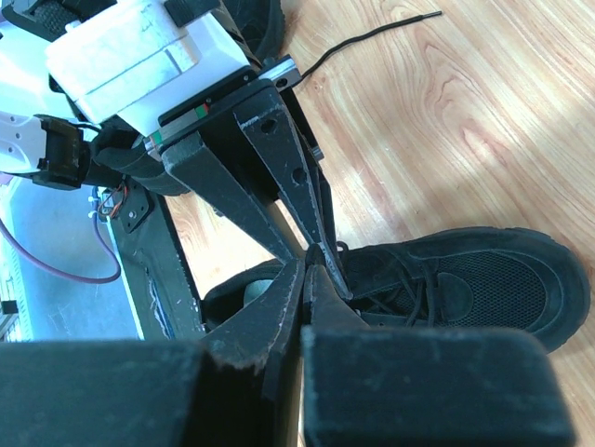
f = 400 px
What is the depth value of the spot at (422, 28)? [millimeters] 342mm.
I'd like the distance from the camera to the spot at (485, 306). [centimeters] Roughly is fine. 23cm.
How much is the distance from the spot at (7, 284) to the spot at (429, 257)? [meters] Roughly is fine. 0.97m.
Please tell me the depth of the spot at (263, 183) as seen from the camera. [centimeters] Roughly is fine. 22cm.
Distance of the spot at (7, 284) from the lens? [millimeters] 900mm.
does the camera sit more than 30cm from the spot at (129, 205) Yes.
